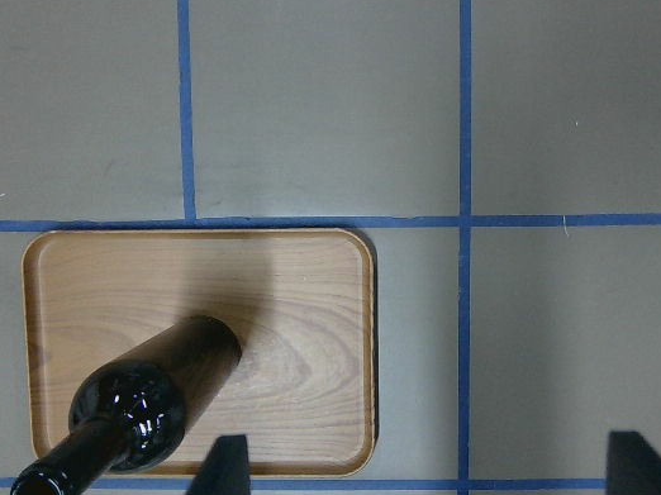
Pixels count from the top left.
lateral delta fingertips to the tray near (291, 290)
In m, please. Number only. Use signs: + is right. -0.090
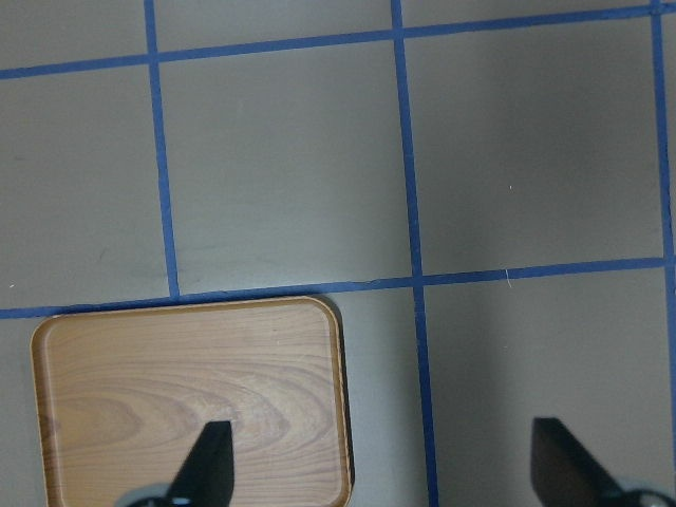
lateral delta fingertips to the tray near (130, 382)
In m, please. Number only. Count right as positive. -0.226
